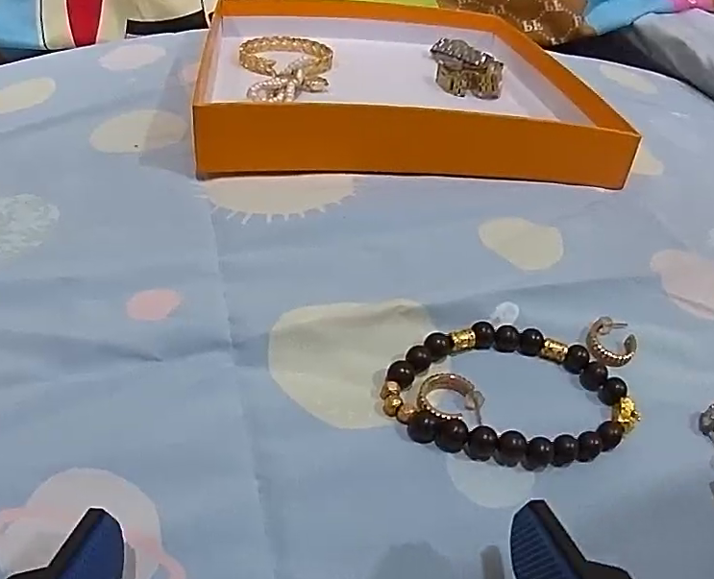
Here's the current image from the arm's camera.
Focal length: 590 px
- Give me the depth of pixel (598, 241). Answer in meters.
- Around 0.234 meters
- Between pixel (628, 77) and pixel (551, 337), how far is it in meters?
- Around 0.352 meters
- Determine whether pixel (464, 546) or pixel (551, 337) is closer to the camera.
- Pixel (464, 546)
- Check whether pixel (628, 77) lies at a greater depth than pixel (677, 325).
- Yes
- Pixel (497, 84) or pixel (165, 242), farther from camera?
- Pixel (497, 84)
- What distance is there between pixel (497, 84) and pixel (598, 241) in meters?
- Around 0.153 meters
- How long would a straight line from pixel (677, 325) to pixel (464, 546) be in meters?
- Around 0.127 meters
